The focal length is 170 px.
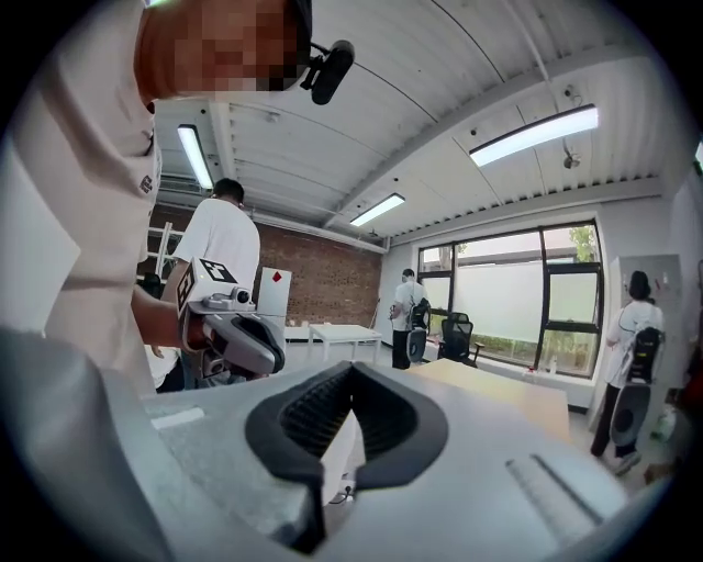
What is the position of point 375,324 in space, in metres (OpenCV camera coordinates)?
(0.676, 1.316, 4.797)

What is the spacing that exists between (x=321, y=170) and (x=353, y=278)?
279.7 cm

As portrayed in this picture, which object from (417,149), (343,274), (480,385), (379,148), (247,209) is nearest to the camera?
(480,385)

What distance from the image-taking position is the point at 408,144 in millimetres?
1497

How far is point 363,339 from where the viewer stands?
76.19 inches

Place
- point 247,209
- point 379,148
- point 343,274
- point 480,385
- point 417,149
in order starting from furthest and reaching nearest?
point 343,274 > point 247,209 > point 379,148 > point 417,149 > point 480,385

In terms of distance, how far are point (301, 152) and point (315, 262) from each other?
2490 millimetres

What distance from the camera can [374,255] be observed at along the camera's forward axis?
477.7 cm

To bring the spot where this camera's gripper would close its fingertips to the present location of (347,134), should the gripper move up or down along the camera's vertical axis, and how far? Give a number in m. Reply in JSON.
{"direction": "up", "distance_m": 1.653}

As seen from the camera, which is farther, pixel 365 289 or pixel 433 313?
pixel 365 289

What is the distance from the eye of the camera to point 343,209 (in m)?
2.86

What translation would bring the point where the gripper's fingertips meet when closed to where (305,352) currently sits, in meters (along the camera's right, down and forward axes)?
(-0.903, 1.389, 2.963)

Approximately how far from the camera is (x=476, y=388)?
756 mm

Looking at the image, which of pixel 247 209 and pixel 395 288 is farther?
pixel 395 288

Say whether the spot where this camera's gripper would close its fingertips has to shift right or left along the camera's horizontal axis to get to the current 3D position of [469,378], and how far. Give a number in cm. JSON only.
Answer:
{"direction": "right", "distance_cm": 79.4}

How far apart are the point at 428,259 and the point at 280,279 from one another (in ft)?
11.16

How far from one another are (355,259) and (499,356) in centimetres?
388.3

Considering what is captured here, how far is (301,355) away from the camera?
9.596ft

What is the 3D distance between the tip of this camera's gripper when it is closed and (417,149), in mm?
1971

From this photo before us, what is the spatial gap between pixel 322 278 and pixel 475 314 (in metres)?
3.44

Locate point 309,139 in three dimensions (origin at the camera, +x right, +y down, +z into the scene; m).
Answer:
(-0.503, -1.642, 1.586)

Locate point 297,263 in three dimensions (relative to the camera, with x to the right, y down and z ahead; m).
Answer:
(-1.269, -0.366, 3.729)

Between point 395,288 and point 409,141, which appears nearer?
point 409,141

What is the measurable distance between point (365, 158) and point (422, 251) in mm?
2891

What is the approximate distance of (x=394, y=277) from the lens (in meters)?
4.42

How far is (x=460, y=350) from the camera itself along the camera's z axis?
227.4cm

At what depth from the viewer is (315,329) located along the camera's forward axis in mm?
1998
